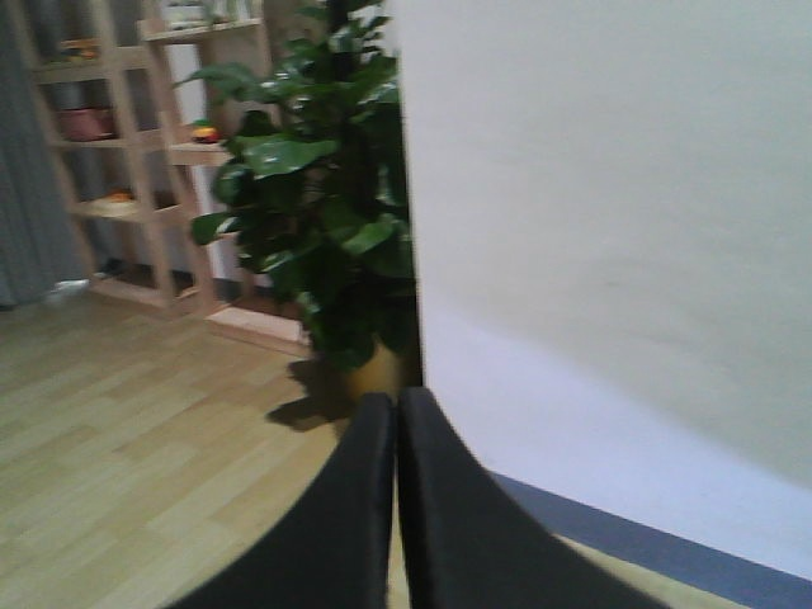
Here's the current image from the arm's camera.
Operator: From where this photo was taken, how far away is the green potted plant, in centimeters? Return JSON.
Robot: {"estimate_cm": 174.9}
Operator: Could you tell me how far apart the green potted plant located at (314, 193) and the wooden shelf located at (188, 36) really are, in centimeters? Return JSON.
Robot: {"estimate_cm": 114.7}
